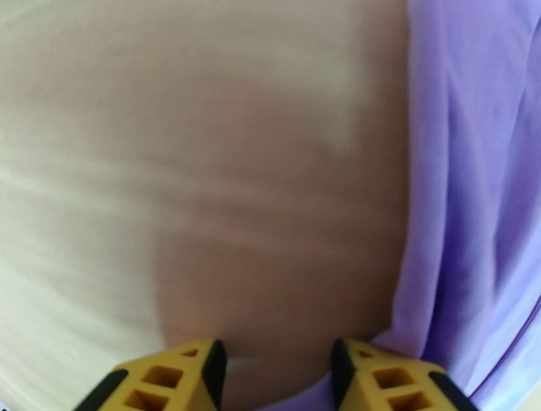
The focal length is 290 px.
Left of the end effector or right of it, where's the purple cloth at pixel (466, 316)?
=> Right
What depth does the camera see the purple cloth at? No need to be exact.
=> Approximately 75 millimeters
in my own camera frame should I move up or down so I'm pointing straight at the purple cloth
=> Up
